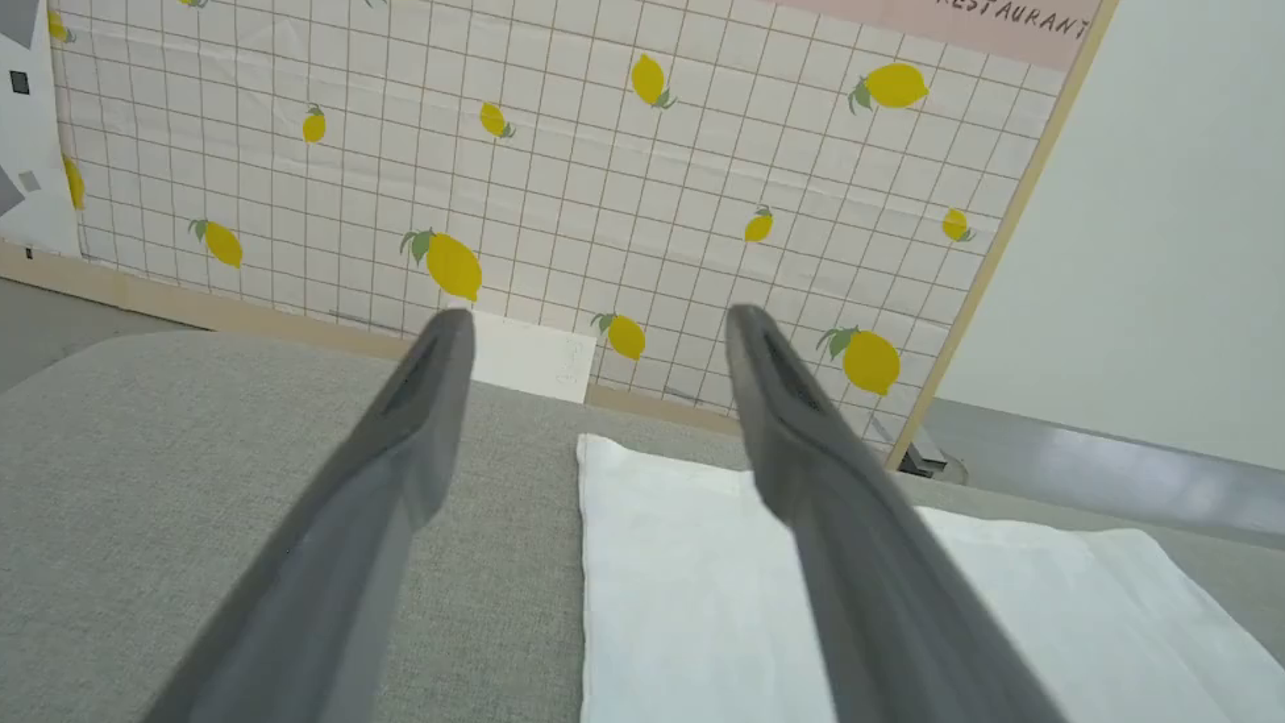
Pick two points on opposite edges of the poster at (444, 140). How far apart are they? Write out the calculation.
True size ≈ 130.7 cm
Edges: (65, 140), (1036, 140)
Size in the image = 1036 − 65 = 971 px
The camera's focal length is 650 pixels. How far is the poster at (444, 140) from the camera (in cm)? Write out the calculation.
Distance = focal length × true size ÷ size in the image = 650 × 130.7 ÷ 971 = 87.5 cm
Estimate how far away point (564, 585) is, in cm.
27.4
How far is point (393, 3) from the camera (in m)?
0.79
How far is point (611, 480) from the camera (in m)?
0.34
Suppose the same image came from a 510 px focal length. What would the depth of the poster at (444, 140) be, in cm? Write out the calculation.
Distance = focal length × true size ÷ size in the image = 510 × 130.7 ÷ 971 = 68.6 cm
